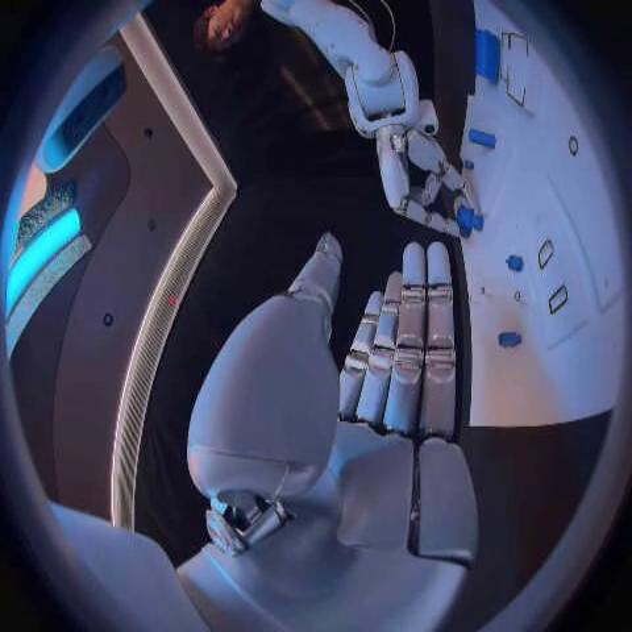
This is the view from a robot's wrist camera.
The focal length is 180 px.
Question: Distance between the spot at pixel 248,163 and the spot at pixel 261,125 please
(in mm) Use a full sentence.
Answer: A string stretched from the spot at pixel 248,163 to the spot at pixel 261,125 would measure 399 millimeters.

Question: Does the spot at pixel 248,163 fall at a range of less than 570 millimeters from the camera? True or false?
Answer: False

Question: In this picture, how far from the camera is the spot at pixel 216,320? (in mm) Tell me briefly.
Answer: The spot at pixel 216,320 sits 1050 millimeters from the camera.

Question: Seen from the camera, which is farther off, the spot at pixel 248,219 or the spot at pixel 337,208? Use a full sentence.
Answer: Between the spot at pixel 337,208 and the spot at pixel 248,219, the one that lies farther from the camera is the spot at pixel 248,219.

